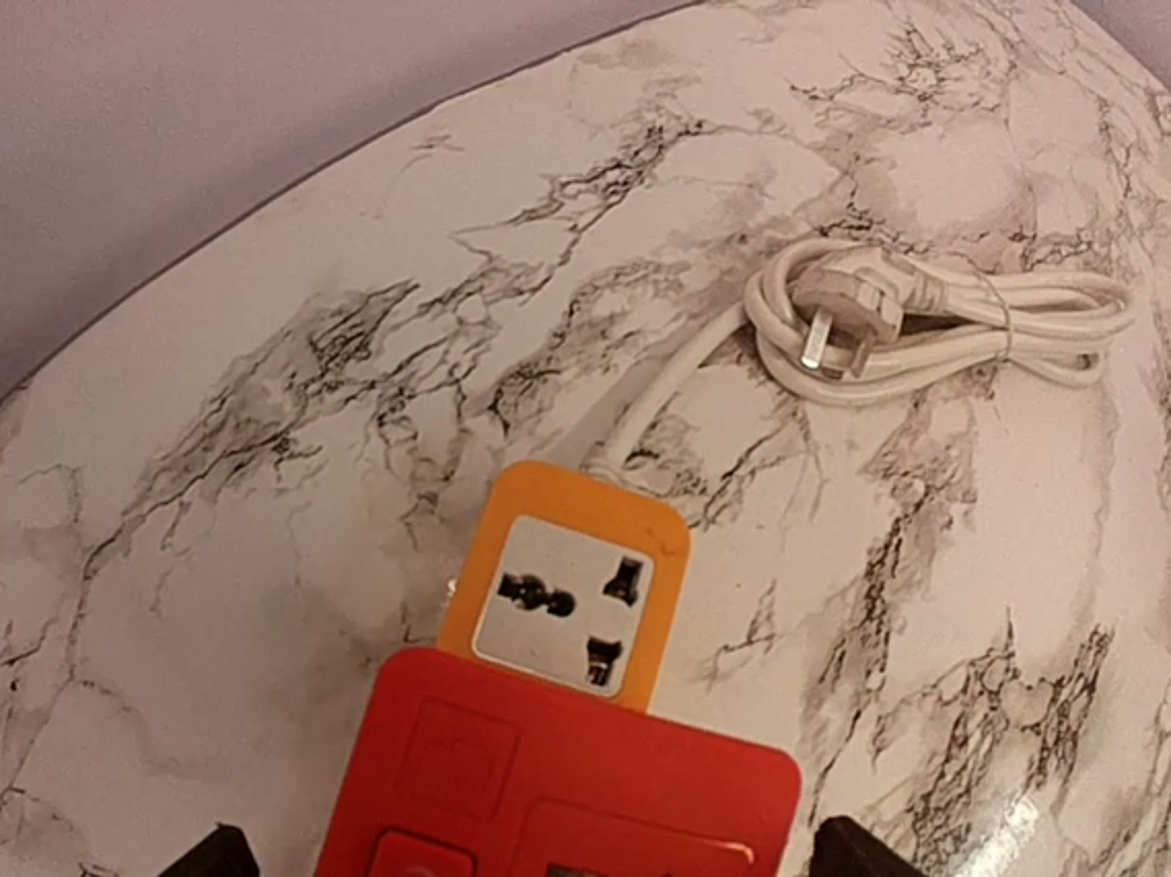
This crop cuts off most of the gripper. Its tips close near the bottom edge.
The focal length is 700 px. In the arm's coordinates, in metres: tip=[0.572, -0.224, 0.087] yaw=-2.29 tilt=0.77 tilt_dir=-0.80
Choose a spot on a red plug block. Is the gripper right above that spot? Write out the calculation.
Red plug block: at (556, 803)
Spot straight below the gripper: (534, 870)
Error right in the picture ≈ 0.002 m
Error up in the picture ≈ 0.011 m
Picture right, in the arm's axes = (cos(yaw), sin(yaw)) = (cos(-2.29), sin(-2.29)) = (-0.659, -0.752)
Picture up, in the arm's axes = (-sin(yaw), cos(yaw)) = (0.752, -0.659)
Move = error right × picture right + error up × picture up = 0.002 × (-0.659, -0.752) + 0.011 × (0.752, -0.659) = (0.007, -0.009) m
Goal = tip + move = (0.572, -0.224) + (0.007, -0.009) = (0.579, -0.233) m
Length of the move = √(0.007² + (-0.009)²) = 0.011 m
Lined up (within 0.02 m)? 0.011 < 0.02, so yes
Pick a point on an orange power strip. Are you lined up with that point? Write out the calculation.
Orange power strip: at (575, 505)
Spot straight below the gripper: (534, 870)
Error right in the picture ≈ 0.015 m
Error up in the picture ≈ 0.073 m
Picture right, in the arm's axes = (cos(yaw), sin(yaw)) = (cos(-2.29), sin(-2.29)) = (-0.659, -0.752)
Picture up, in the arm's axes = (-sin(yaw), cos(yaw)) = (0.752, -0.659)
Move = error right × picture right + error up × picture up = 0.015 × (-0.659, -0.752) + 0.073 × (0.752, -0.659) = (0.045, -0.059) m
Goal = tip + move = (0.572, -0.224) + (0.045, -0.059) = (0.617, -0.283) m
Length of the move = √(0.045² + (-0.059)²) = 0.074 m
Lined up (within 0.02 m)? 0.074 ≥ 0.02, so no
